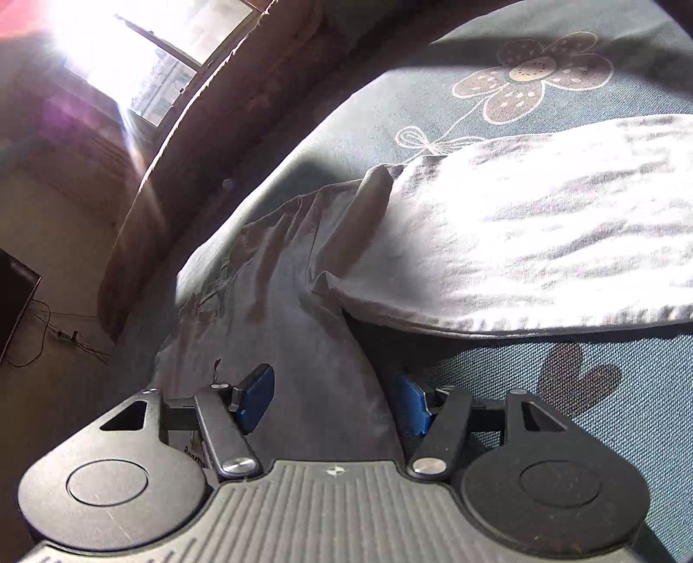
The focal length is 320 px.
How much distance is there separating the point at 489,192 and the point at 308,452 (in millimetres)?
195

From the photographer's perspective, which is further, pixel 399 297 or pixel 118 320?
pixel 118 320

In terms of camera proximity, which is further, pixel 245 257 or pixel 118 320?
pixel 118 320

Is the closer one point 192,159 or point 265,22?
point 265,22

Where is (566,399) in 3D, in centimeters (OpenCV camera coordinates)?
(9.3, 4.1, 10.1)

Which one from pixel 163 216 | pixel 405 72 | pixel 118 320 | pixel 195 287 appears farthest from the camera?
pixel 118 320

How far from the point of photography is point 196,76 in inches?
71.83

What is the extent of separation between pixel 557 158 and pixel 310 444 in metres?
0.23

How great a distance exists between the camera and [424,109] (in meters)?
0.27

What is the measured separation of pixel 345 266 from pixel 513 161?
137 millimetres

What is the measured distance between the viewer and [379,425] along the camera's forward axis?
0.497ft

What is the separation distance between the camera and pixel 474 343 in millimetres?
145

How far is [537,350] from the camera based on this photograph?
0.392 ft

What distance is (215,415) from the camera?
8.0 cm

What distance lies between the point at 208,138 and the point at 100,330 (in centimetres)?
171.7

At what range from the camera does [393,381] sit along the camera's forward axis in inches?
6.61

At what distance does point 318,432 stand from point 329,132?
1.256 feet

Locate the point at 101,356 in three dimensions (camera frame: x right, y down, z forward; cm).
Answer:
(-152.2, 38.1, 169.1)

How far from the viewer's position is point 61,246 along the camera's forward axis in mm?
1749

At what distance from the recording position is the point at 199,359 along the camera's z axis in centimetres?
38.0

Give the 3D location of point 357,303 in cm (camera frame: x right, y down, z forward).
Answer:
(1.4, 0.3, 19.2)

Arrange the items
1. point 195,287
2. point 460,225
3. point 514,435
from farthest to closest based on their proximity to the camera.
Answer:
point 195,287 → point 460,225 → point 514,435

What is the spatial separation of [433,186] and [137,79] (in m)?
2.82
